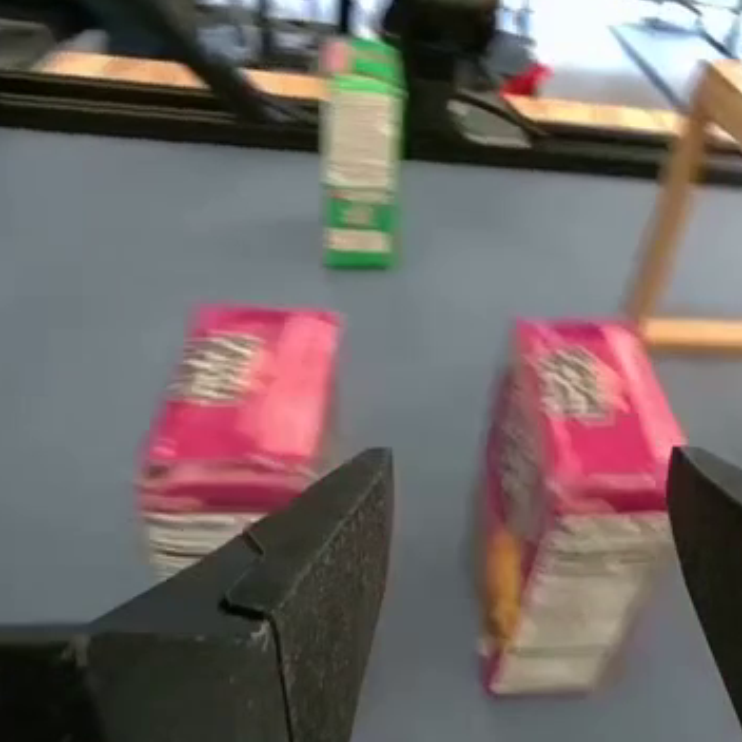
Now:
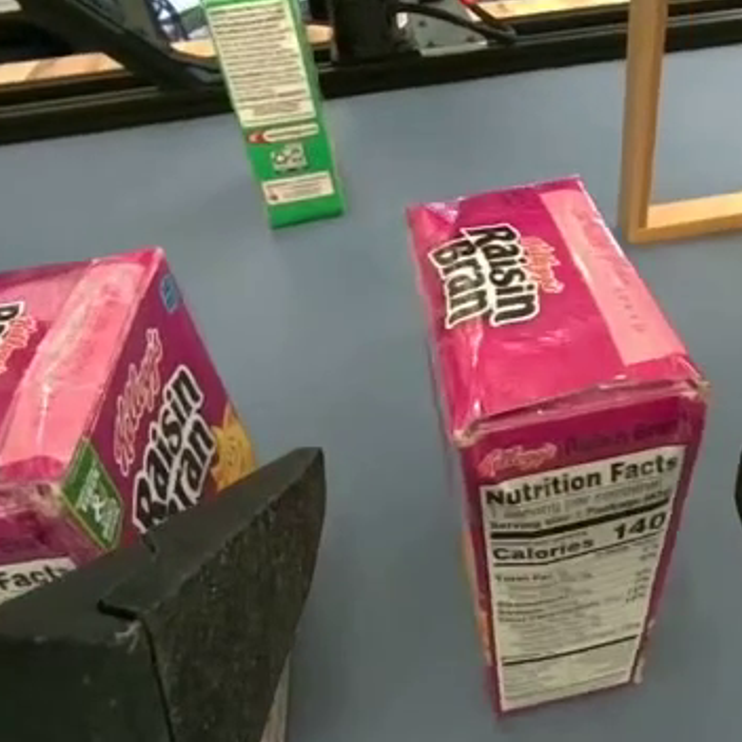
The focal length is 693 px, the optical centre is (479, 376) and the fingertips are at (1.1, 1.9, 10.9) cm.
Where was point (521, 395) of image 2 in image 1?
[595, 467]
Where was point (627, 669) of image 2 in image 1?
[589, 673]
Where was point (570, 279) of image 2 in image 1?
[626, 398]
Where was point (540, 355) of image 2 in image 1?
[607, 443]
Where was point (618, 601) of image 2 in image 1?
[603, 614]
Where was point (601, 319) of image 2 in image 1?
[645, 428]
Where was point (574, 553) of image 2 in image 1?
[591, 572]
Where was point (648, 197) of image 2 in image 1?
[649, 309]
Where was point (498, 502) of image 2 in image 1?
[561, 530]
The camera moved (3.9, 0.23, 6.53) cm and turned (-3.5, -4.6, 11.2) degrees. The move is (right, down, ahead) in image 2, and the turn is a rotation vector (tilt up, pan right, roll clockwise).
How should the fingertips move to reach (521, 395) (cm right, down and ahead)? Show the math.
Same point in image 1: (595, 467)
Lens distortion: small
Without the rotation = (595, 467) rotated by (3.5, 4.6, -11.2) degrees = (664, 396)
Shift in x = 664 - 521 = 143 px
Pixels from centre = 664 - 479 = 185 px
Depth = (focal length × move right - pixels from centre × move ahead) / shift = (693 × 3.9 - 185 × 6.53) / 143 = (2702.7 - 1208.05) / 143 = 1494.65 / 143 = 10.5 cm
Right of the camera = (x - centre x) × depth / focal length = (521 - 479) × 10.5 / 693 = 0.6 cm
Down from the camera = (y - centre y) × depth / focal length = (395 - 376) × 10.5 / 693 = 0.3 cm
From the fingertips = (right, down, depth) - fingertips = (0.6, 0.3, 10.5) - (1.1, 1.9, 10.9) = (-0.5, -1.6, -0.4) cm
Between the fingers? maybe
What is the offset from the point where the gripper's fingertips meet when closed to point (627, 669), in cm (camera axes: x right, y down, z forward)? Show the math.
Same point in image 1: (589, 673)
Lens distortion: small
Without the rotation = (589, 673) rotated by (3.5, 4.6, -11.2) degrees = (695, 597)
Shift in y = 597 - 669 = -72 px
Pixels from centre = 597 - 376 = 221 px
Depth = (focal length × move down - pixels from centre × move ahead) / shift = (693 × 0.23 - 221 × 6.53) / (-72) = (159.39 - 1443.13) / (-72) = -1283.74 / (-72) = 17.8 cm
Right of the camera = (x - centre x) × depth / focal length = (627 - 479) × 17.8 / 693 = 3.8 cm
Down from the camera = (y - centre y) × depth / focal length = (669 - 376) × 17.8 / 693 = 7.5 cm
From the fingertips = (right, down, depth) - fingertips = (3.8, 7.5, 17.8) - (1.1, 1.9, 10.9) = (2.7, 5.6, 6.9) cm
Between the fingers? no
